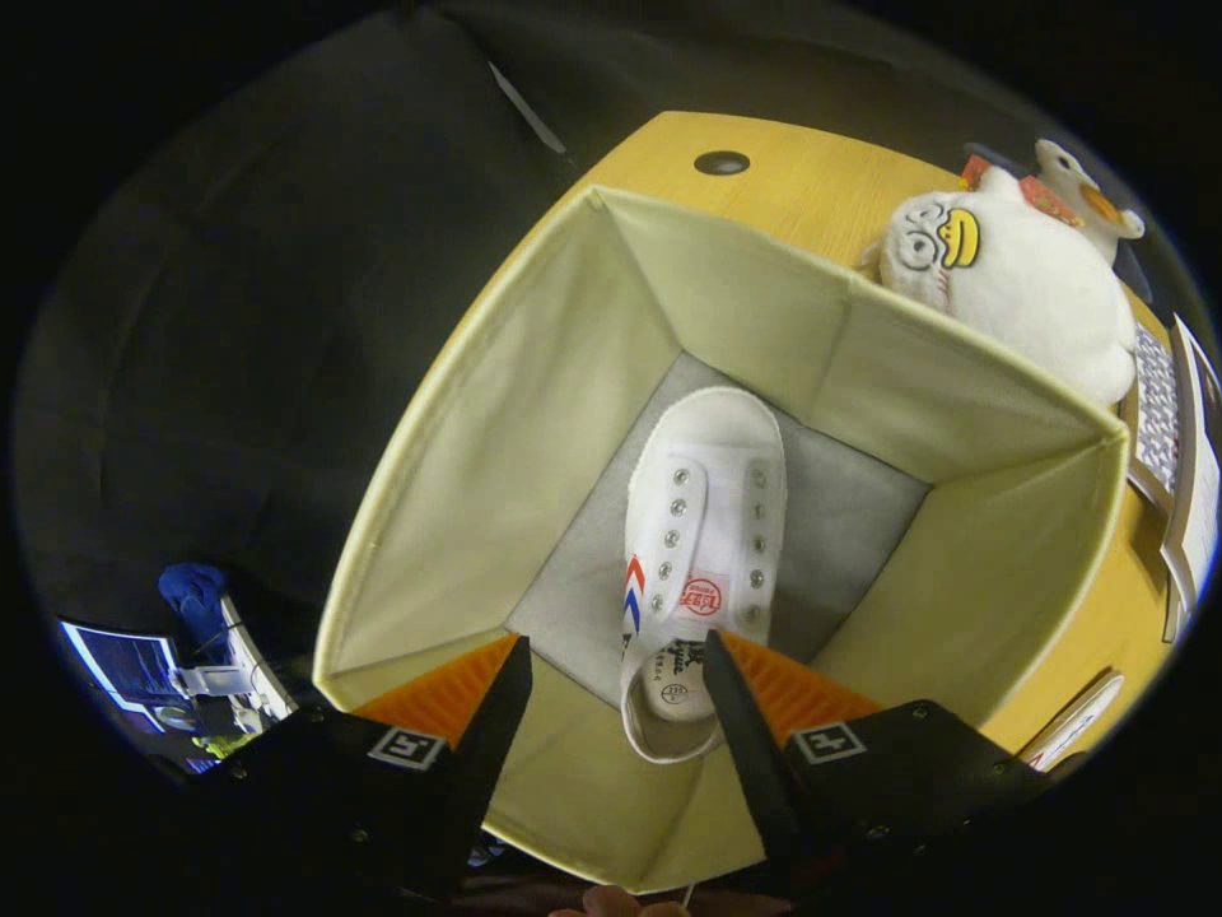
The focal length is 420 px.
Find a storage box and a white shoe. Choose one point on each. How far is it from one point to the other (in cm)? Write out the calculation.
Storage box: at (638, 282), depth ≈ 17.8 cm
White shoe: at (712, 473), depth ≈ 18.6 cm
Offset across the image ≈ 10.9 cm
Depth offset = 18.6 − 17.8 = 0.8 cm
Total distance = √(offset across the image² + depth offset²) = √(10.9² + 0.8²) = 10.9 cm
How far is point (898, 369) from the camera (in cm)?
11.6
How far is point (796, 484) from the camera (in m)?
0.23
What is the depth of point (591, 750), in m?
0.19
